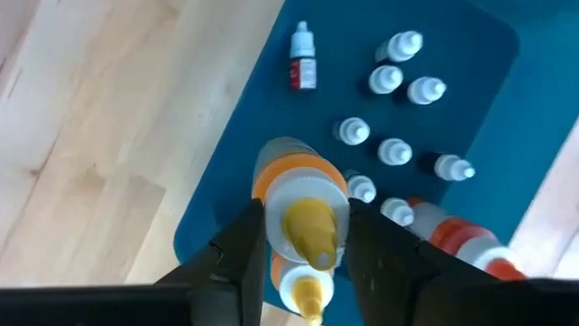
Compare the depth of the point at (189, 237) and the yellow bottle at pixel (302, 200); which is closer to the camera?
The yellow bottle at pixel (302, 200)

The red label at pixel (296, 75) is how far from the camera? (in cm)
Roughly 22.7 cm

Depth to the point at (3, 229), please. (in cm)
Roughly 23.9 cm

